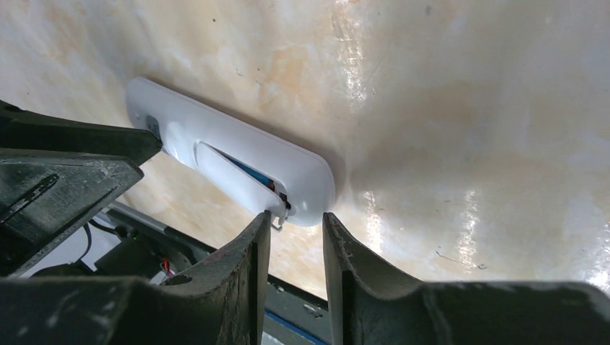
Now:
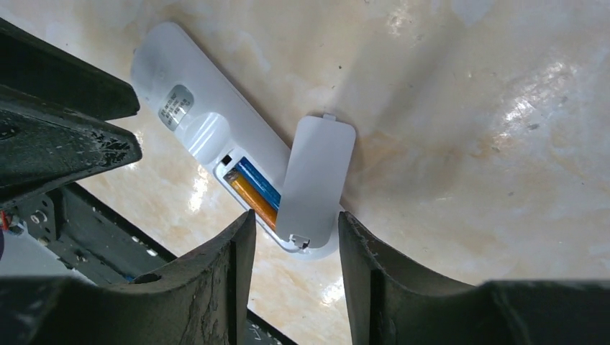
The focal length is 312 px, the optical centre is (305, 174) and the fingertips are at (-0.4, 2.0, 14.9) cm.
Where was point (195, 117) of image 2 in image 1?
[167, 134]
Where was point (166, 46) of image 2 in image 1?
[132, 93]
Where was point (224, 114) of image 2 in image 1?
[175, 119]
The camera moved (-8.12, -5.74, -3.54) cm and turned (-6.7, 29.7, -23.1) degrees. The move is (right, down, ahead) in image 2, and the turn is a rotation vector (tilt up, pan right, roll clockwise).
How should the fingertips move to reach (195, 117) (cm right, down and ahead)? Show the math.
In image 1: (167, 134)
Lens distortion: small
With the camera's turn undone = (167, 134) rotated by (6.7, -29.7, 23.1) degrees = (-64, -59)
Parallax in x = -64 - 195 = -259 px
Pixels from centre = -64 - 305 = -369 px
Depth = (focal length * move right - pixels from centre * move ahead) / parallax = (312 * (-8.12) - (-369) * (-3.54)) / (-259) = (-2533.44 - 1306.26) / (-259) = -3839.7 / (-259) = 14.8 cm
Right of the camera = (x - centre x) * depth / focal length = (195 - 305) * 14.8 / 312 = -5.2 cm
Down from the camera = (y - centre y) * depth / focal length = (117 - 174) * 14.8 / 312 = -2.7 cm
Offset = (right, down, depth) - fingertips = (-5.2, -2.7, 14.8) - (-0.4, 2.0, 14.9) = (-4.8, -4.7, -0.1) cm
Between the fingers? no
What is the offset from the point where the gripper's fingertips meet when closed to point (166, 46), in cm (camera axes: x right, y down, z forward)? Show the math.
In image 1: (132, 93)
Lens distortion: small
With the camera's turn undone = (132, 93) rotated by (6.7, -29.7, 23.1) degrees = (-119, -167)
Parallax in x = -119 - 166 = -285 px
Pixels from centre = -119 - 305 = -424 px
Depth = (focal length * move right - pixels from centre * move ahead) / parallax = (312 * (-8.12) - (-424) * (-3.54)) / (-285) = (-2533.44 - 1500.96) / (-285) = -4034.4 / (-285) = 14.2 cm
Right of the camera = (x - centre x) * depth / focal length = (166 - 305) * 14.2 / 312 = -6.3 cm
Down from the camera = (y - centre y) * depth / focal length = (46 - 174) * 14.2 / 312 = -5.8 cm
Offset = (right, down, depth) - fingertips = (-6.3, -5.8, 14.2) - (-0.4, 2.0, 14.9) = (-5.9, -7.8, -0.7) cm
Between the fingers? no
